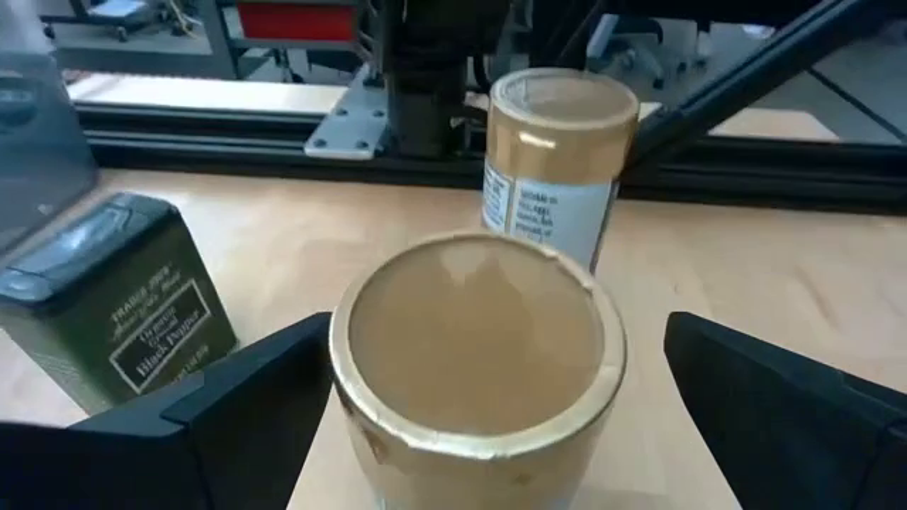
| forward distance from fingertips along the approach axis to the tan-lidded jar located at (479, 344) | 0.8 cm |
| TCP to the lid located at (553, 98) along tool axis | 10.3 cm |
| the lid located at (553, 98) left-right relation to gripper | Right |
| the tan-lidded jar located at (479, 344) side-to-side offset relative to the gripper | Left: 0.4 cm |
